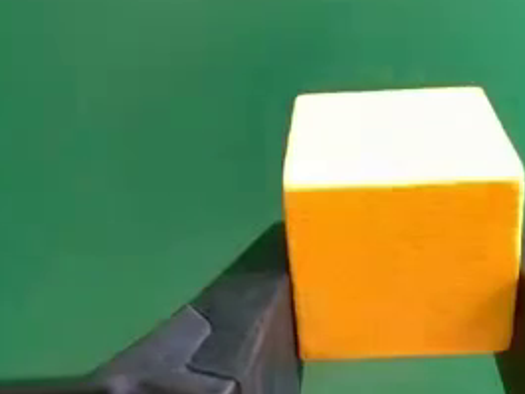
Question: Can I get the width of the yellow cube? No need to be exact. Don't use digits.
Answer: twenty-nine millimetres

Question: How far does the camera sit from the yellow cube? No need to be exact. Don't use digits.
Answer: eighty millimetres

